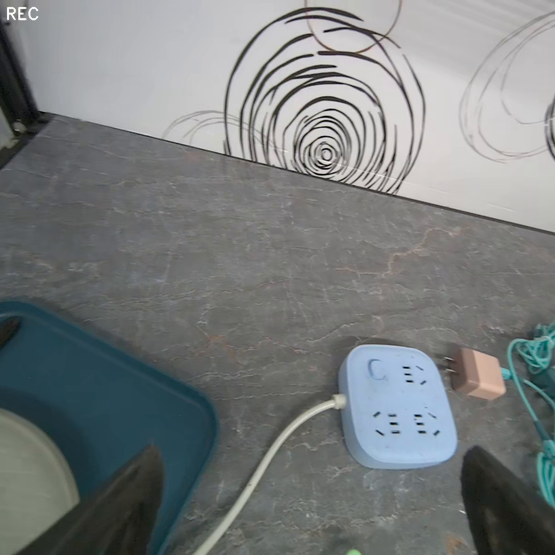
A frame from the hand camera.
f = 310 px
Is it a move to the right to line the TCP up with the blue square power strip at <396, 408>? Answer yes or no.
yes

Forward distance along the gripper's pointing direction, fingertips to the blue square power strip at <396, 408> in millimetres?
132 mm

